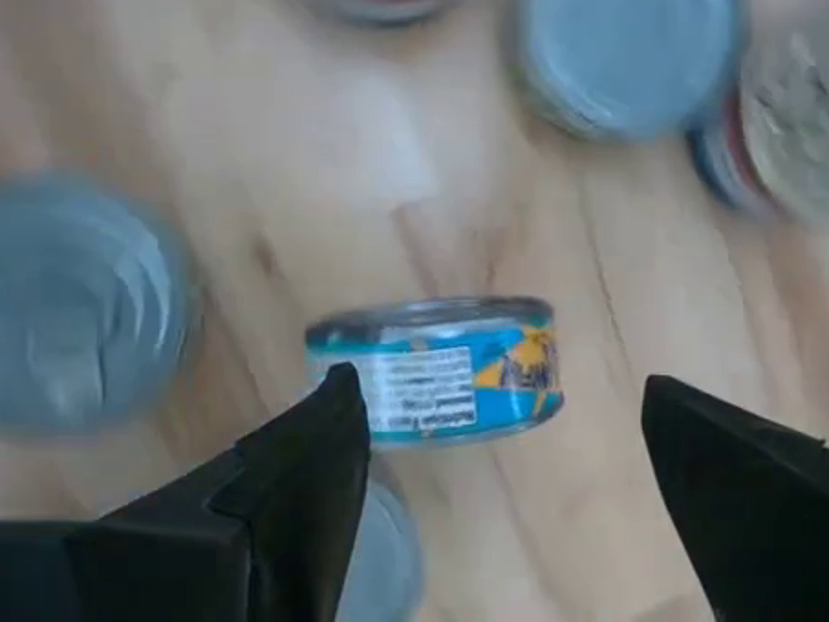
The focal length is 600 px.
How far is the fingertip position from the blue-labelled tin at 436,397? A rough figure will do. 0.05 meters.
